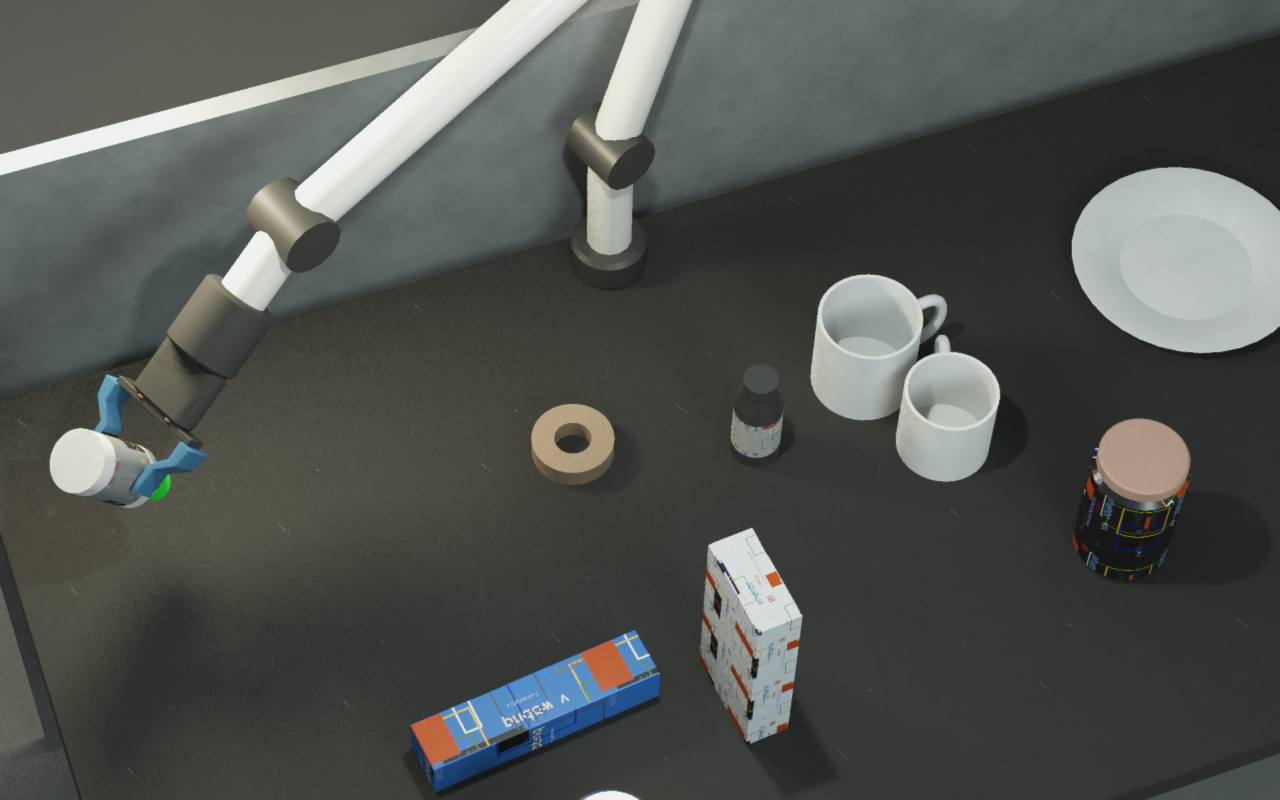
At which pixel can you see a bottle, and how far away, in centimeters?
(757,417), 251.2 centimeters

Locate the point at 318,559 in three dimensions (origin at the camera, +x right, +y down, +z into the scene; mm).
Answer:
(-269, 134, 2510)

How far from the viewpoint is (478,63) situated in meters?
2.35

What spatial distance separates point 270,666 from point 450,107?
1.581 ft

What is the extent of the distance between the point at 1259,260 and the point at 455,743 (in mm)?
874

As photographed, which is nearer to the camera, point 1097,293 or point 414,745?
point 414,745

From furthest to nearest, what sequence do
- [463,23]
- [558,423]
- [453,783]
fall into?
[463,23]
[558,423]
[453,783]

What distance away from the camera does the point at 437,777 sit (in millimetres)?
2369

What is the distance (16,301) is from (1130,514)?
94.3 centimetres

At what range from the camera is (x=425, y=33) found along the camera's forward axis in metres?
3.70

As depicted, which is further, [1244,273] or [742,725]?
[1244,273]

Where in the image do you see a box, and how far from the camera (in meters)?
(749, 635), 2.295 meters

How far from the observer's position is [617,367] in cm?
262.8

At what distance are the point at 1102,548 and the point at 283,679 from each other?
683 millimetres

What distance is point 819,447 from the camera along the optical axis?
2585mm

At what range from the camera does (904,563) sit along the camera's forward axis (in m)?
2.52

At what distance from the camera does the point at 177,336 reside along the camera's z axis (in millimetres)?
2366

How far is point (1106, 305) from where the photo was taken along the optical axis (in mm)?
2660

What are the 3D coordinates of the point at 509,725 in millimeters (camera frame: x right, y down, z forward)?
(-104, 258, 2381)
